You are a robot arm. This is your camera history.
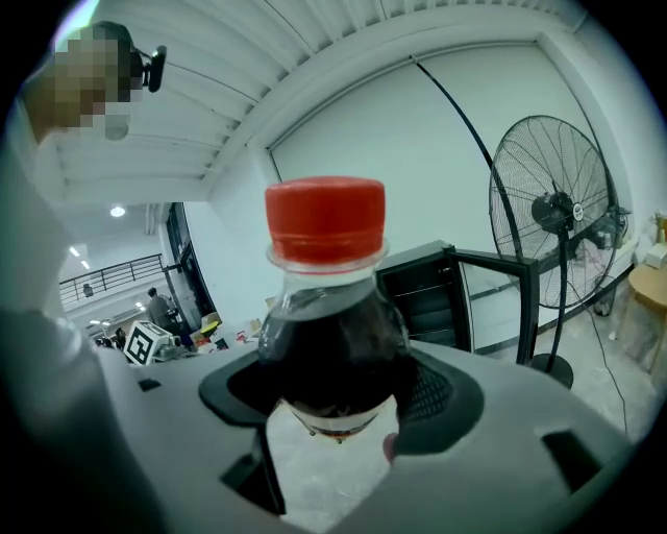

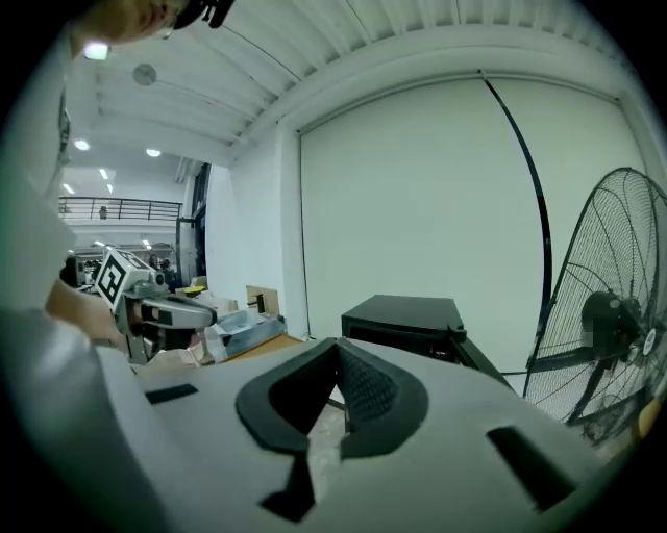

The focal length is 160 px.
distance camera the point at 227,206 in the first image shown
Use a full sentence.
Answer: The estimated depth of the point at 227,206 in the first image shown from the camera is 174.9 centimetres.
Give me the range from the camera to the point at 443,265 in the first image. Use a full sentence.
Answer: The distance from the camera to the point at 443,265 in the first image is 64.9 centimetres.
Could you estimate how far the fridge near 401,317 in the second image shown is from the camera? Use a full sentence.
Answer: The fridge near 401,317 in the second image shown lies at roughly 47.4 centimetres from the camera.
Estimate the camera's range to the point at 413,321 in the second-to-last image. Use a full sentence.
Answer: The camera depth at the point at 413,321 in the second-to-last image is 102.8 centimetres.
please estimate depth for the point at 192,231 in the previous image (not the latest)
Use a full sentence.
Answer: Relative to the camera, the point at 192,231 in the previous image (not the latest) sits at a depth of 240.8 centimetres.
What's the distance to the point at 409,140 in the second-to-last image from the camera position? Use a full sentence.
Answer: Looking through the camera, the point at 409,140 in the second-to-last image is about 96.2 centimetres away.
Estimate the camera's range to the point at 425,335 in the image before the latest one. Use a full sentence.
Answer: From where the picture was taken, the point at 425,335 in the image before the latest one is about 100.4 centimetres away.
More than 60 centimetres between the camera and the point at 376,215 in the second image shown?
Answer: Yes
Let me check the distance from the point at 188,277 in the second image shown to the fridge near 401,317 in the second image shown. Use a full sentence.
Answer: The fridge near 401,317 in the second image shown lies at a distance from the point at 188,277 in the second image shown of about 607.9 centimetres.
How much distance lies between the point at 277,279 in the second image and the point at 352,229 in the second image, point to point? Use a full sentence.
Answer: Measured in 3D, the distance from the point at 277,279 in the second image to the point at 352,229 in the second image is 74.4 centimetres.
